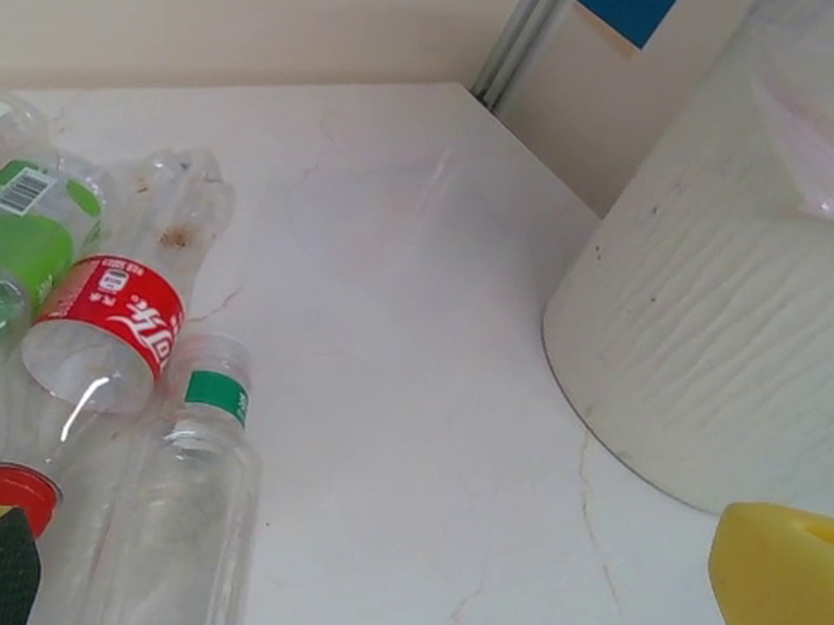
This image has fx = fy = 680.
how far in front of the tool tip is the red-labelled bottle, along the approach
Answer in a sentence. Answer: Only counting the approach direction, the red-labelled bottle is forward of the fingertip plane by 7.3in.
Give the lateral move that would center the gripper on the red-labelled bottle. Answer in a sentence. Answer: I need to move sideways to line up with the red-labelled bottle, and the move is 4.4in to the left.
